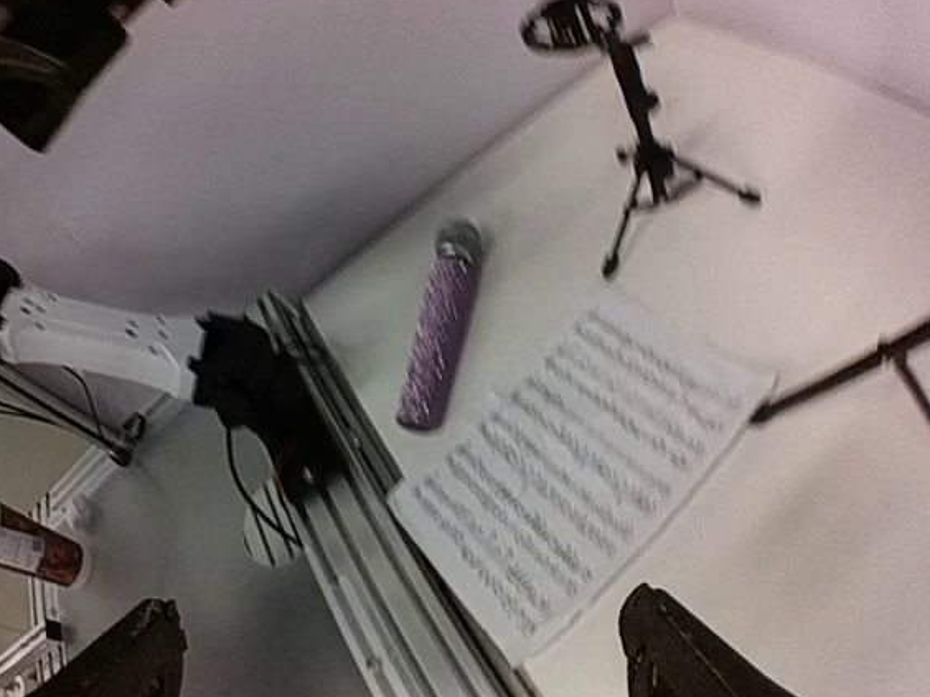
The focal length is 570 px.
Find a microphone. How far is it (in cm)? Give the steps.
Position in the image: (441, 343)
Endpoints: (419, 320), (467, 332)
Apparent span = √((467 - 419)² + (332 - 320)²) = 49 px
Real span ≈ 5.0 cm
Depth = focal length · real span / apparent span = 570 · 5.0 / 49 = 58.2 cm
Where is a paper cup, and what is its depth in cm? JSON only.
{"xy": [20, 541], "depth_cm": 55.6}
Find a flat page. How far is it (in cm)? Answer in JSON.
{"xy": [581, 453], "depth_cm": 44.6}
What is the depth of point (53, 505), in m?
0.756
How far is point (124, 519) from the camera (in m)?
0.666
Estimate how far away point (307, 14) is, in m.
0.529
